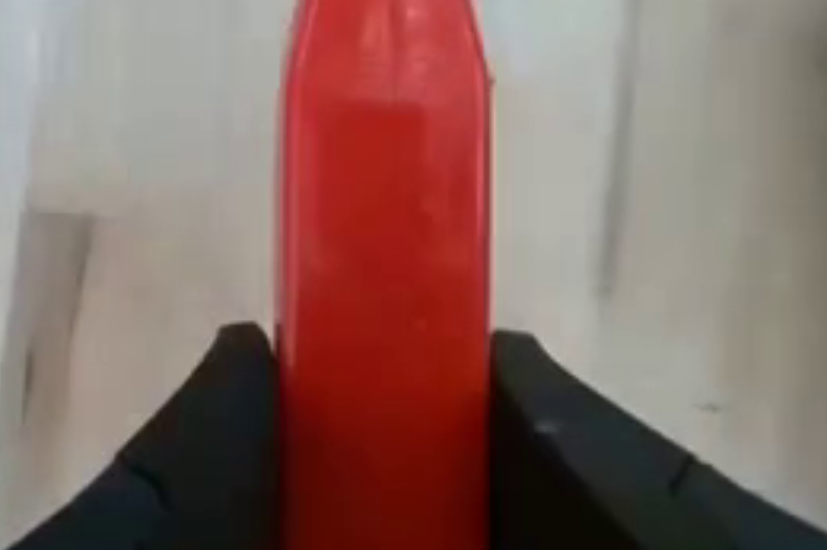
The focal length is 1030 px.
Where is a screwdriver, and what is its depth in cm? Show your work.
Location: (389, 84)
Edges: (281, 163), (488, 163)
Size in the image = 488 - 281 = 207 px
Physical size ≈ 1.8 cm
Depth = focal length * physical size / size in the image = 1030 * 1.8 / 207 = 9.0 cm
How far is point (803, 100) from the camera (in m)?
0.178
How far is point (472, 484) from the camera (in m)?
0.089
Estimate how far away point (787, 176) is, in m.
0.177
